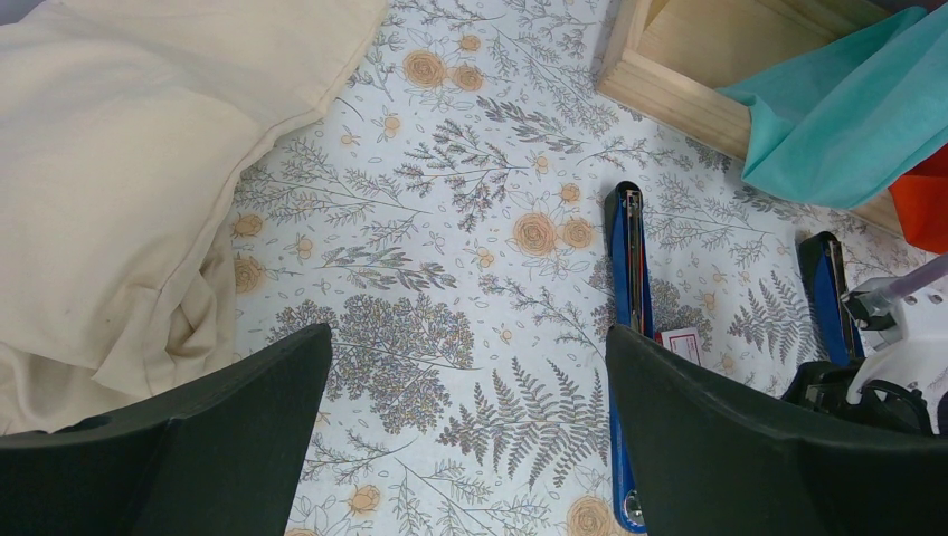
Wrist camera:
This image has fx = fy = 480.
The left/right displacement of the cloth located at column 155, row 92 relative to the tool tip is 187 mm to the left.
Depth-wise, along the approach, the cloth located at column 155, row 92 lies in front of the fingers by 180 mm.
